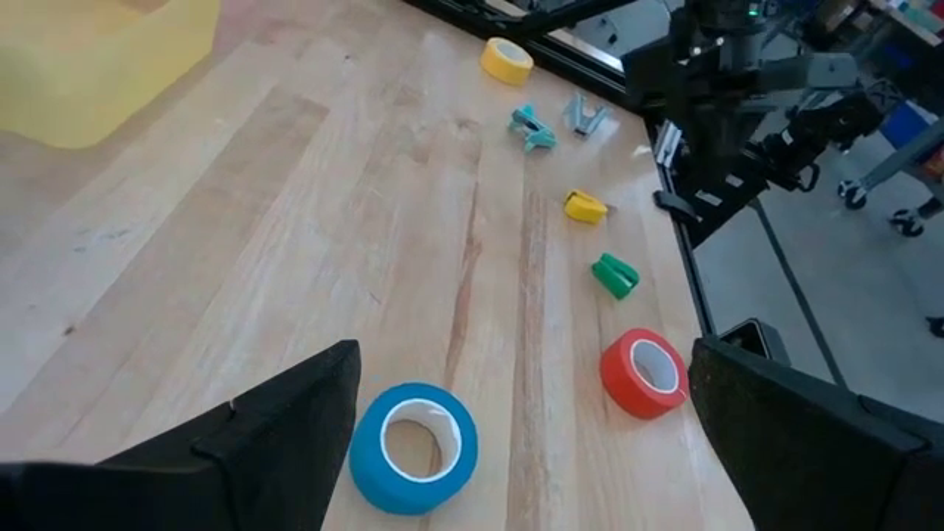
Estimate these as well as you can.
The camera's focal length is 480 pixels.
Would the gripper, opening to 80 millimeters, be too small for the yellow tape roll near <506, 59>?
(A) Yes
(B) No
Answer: B
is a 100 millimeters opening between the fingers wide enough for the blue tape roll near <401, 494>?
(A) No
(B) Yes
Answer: B
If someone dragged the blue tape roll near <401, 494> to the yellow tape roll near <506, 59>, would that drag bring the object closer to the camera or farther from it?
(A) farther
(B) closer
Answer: A
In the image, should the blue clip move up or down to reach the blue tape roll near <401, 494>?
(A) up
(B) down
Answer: B
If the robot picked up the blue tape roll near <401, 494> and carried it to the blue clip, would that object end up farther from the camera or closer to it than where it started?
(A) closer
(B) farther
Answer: B
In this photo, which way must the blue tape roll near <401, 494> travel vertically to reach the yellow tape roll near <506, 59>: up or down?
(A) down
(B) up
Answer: B
